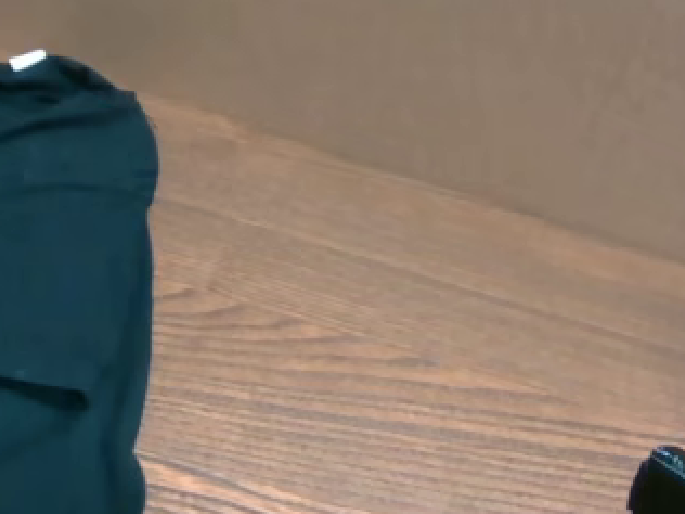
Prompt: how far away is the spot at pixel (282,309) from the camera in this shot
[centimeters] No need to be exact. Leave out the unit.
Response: 41

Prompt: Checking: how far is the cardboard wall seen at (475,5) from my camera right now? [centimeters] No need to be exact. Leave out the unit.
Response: 54

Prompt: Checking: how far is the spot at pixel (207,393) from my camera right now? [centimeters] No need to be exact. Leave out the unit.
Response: 34

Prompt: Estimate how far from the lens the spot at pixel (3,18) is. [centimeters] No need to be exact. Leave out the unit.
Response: 56

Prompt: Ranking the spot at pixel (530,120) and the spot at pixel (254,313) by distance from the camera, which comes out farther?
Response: spot at pixel (530,120)

